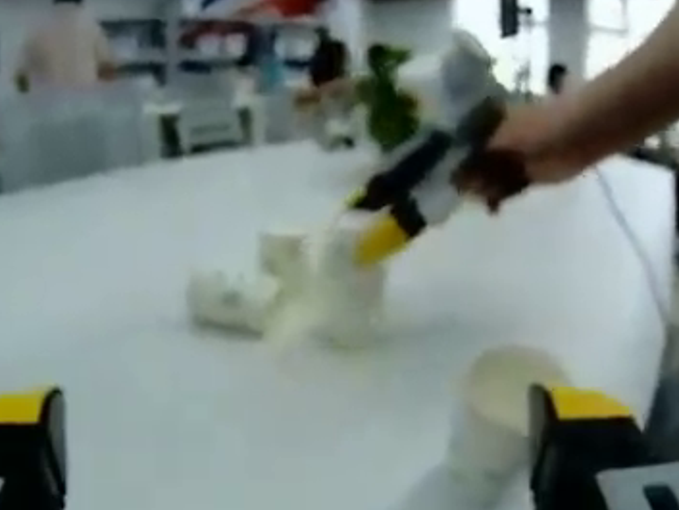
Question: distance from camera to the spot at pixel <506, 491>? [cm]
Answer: About 24.2 cm

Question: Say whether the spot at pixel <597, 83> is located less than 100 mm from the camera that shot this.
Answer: No

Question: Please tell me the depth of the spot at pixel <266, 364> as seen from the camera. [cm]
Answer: About 36.6 cm

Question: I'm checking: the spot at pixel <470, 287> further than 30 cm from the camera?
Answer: Yes

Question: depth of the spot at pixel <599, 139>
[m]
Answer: About 0.267 m

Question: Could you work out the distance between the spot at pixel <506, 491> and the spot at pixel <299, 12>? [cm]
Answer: About 637.9 cm

